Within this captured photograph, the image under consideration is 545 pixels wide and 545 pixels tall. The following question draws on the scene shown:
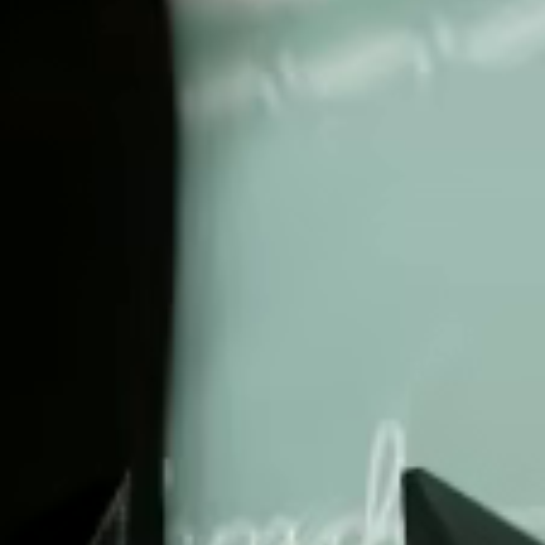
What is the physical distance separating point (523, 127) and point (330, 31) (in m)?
0.05

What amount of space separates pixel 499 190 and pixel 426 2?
0.147 feet

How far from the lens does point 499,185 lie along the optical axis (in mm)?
250

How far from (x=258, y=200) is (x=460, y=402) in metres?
0.07

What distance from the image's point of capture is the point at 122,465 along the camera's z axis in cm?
29.5

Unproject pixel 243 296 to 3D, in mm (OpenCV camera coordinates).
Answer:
(-7, 6, 282)

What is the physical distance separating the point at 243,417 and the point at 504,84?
0.362 ft

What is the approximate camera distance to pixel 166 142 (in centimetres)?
27.3

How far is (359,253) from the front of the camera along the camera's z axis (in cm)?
26.7

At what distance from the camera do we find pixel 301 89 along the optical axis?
25.9 cm

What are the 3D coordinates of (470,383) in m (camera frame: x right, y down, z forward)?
(0.047, 0.027, 0.266)

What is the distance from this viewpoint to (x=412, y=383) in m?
0.27

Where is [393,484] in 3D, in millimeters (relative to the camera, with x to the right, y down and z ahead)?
(31, 55, 283)

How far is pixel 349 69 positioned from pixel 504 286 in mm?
61

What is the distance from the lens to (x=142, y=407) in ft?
0.97

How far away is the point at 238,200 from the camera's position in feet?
0.90

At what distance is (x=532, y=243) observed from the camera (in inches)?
9.86

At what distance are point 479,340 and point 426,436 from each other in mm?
30
